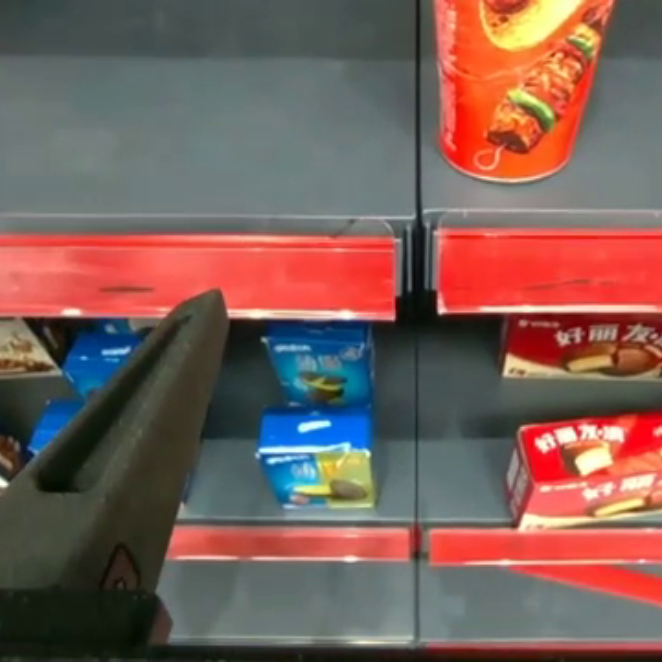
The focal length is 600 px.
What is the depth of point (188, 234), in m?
0.281
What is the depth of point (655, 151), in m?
0.315
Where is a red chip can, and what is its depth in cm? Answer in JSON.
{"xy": [523, 83], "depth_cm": 25.6}
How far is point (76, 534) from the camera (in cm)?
7.1
